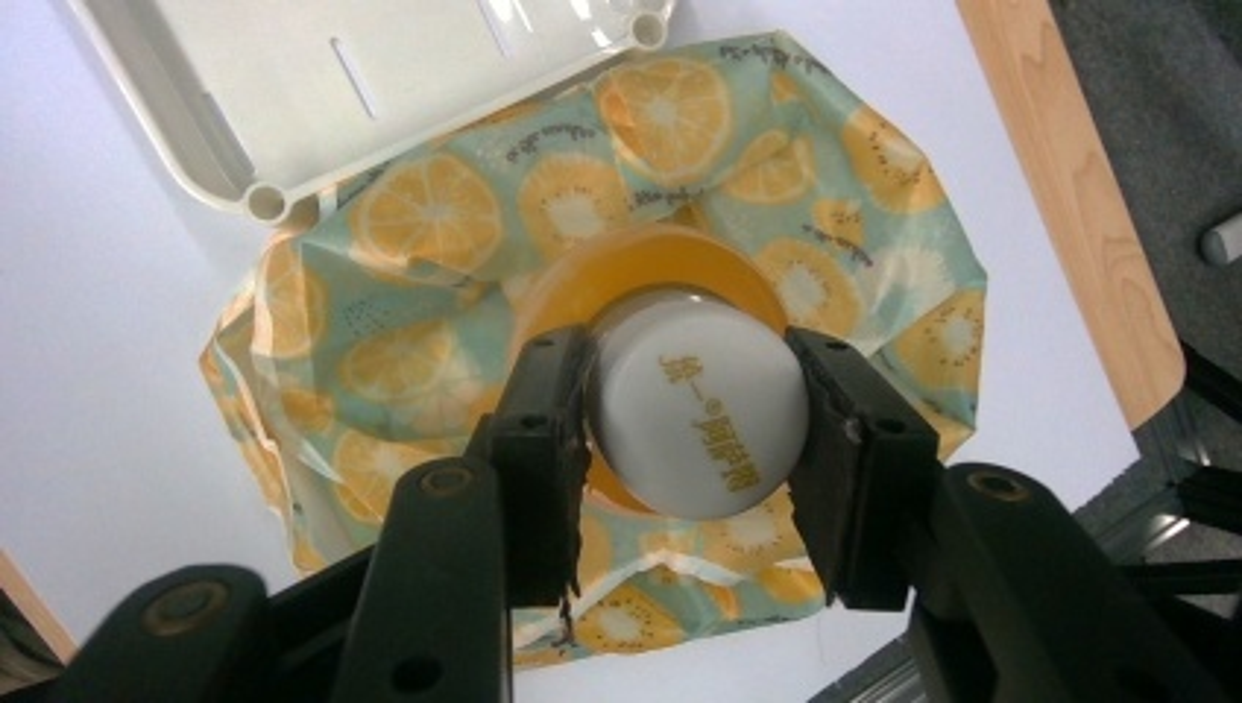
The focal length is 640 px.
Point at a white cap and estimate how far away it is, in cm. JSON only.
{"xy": [695, 402], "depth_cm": 9.0}
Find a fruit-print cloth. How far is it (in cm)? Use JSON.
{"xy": [719, 139], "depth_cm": 23.9}
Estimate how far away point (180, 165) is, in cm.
22.5
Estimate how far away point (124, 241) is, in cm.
25.5
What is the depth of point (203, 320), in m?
0.264
